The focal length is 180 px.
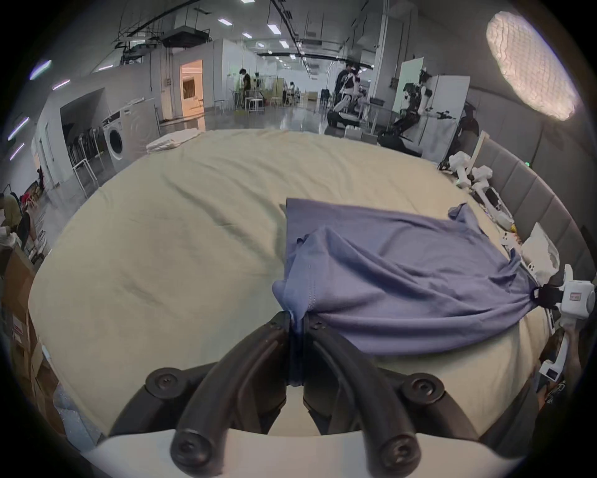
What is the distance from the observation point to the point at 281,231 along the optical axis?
0.915ft

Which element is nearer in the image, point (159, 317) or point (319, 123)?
point (159, 317)

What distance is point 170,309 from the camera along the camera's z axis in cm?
17.1

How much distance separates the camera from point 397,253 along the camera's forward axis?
24.9 centimetres

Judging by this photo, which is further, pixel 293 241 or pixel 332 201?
pixel 332 201

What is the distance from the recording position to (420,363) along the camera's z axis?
0.149m

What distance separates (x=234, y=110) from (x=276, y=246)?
6.400m

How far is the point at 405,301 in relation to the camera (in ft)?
0.624

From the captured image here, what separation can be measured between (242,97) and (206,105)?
1376mm

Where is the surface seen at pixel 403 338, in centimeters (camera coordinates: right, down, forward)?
(11.1, 10.4, 14.6)

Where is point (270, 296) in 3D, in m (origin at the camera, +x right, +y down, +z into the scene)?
(-0.034, 0.068, 0.204)

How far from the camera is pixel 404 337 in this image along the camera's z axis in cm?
14.7

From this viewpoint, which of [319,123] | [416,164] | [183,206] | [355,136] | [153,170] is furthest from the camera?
[319,123]

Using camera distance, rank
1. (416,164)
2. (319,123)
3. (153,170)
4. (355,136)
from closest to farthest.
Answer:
(153,170) < (416,164) < (355,136) < (319,123)

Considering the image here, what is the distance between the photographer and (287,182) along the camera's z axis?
1.272 ft

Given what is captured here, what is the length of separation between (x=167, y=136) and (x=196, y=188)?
0.731 metres

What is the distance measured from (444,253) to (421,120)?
3.888 m

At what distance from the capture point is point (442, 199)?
1.534 feet

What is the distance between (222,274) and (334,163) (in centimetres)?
45.4

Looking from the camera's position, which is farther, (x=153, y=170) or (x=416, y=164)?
(x=416, y=164)

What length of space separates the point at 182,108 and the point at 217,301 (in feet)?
24.580

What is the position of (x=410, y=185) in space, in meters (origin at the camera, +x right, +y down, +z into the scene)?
(0.366, -0.179, 0.486)

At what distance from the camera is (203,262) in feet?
0.739
